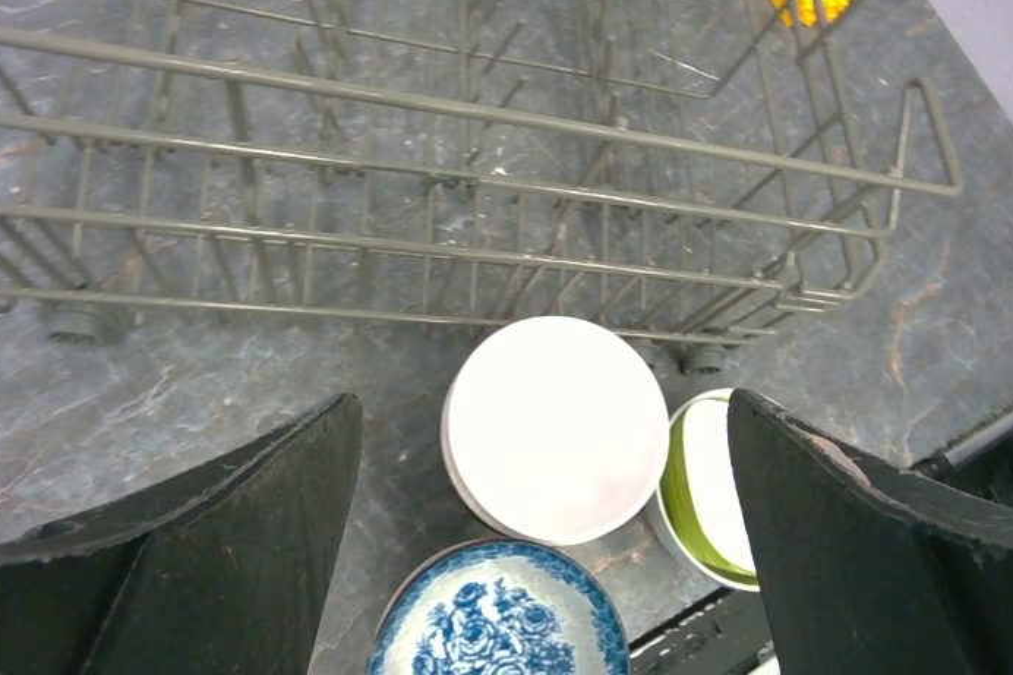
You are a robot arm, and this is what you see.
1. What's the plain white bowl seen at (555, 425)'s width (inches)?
Around 4.5 inches, I'd say.
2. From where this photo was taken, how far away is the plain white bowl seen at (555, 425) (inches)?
Around 12.3 inches.
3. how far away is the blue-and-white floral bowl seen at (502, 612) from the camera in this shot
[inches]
12.7 inches, roughly.
